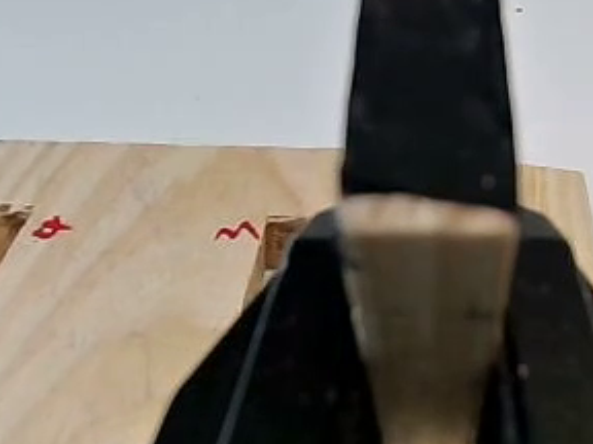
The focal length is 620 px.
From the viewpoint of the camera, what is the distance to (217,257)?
0.644 feet

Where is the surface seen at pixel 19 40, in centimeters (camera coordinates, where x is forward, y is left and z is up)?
(33.8, 13.3, 9.1)

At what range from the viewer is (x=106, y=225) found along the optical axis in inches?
8.34

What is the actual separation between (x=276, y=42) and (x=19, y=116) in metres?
0.12

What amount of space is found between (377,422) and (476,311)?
0.075 ft

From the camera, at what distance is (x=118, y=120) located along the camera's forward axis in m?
0.29

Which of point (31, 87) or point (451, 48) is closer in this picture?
point (451, 48)

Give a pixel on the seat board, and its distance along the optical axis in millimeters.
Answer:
(81,442), 167 millimeters

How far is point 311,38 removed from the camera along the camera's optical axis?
31.0 cm

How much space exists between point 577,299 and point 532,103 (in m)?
0.21

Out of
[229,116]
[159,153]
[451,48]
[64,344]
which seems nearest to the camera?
[451,48]

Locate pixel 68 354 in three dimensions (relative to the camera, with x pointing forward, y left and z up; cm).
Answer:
(18.4, 5.7, -3.4)

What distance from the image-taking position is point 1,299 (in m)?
0.20

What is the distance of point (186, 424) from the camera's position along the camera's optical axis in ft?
0.22

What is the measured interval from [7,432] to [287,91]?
0.17 meters

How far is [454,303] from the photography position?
59 mm

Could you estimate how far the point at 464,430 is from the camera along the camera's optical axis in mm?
76

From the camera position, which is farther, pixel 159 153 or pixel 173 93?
pixel 173 93
